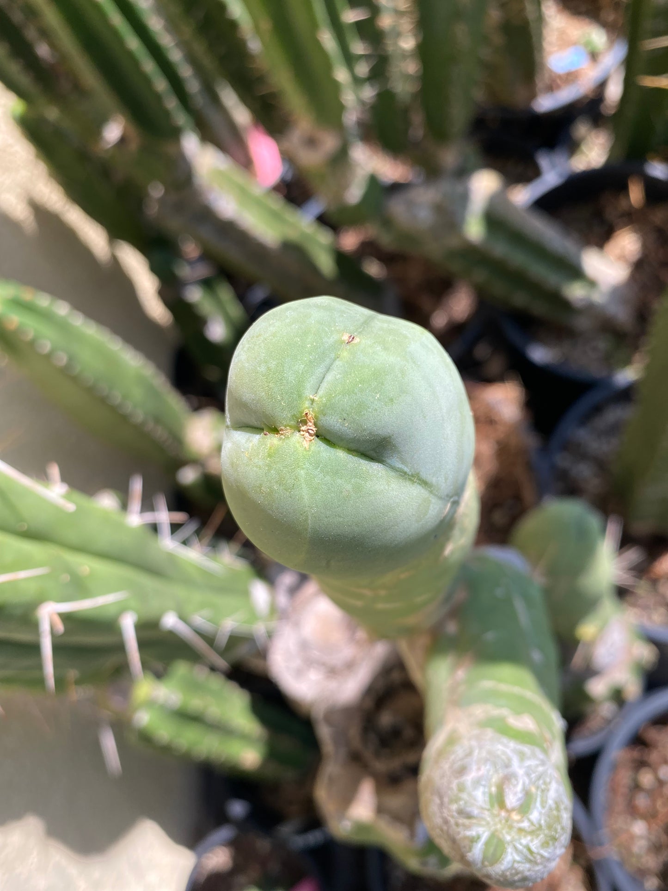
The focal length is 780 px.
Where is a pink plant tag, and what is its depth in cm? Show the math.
Location: (265, 156)
Edge pixels: (254, 124), (272, 184)
Size in pixels = √((272 − 254)² + (184 − 124)²) = 63 px
Actual size ≈ 4.5 cm
Distance = focal length × actual size / size in pixels = 780 × 4.5 / 63 = 55.7 cm
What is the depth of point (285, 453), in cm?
19.3
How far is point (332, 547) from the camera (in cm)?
20.1
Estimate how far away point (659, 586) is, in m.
0.428
